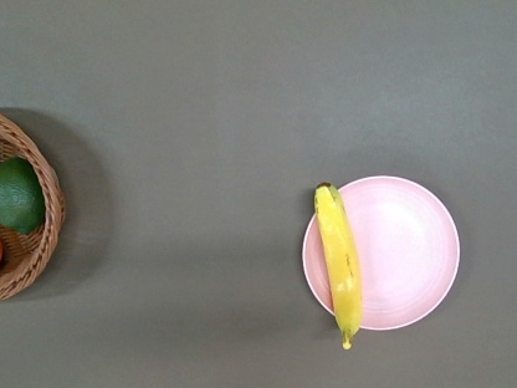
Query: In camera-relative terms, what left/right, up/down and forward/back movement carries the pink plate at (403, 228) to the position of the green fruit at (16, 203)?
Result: 0.46 metres left / 0.03 metres up / 0.06 metres back
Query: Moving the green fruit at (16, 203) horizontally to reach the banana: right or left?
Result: right
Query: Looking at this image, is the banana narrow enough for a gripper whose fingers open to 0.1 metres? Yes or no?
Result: yes
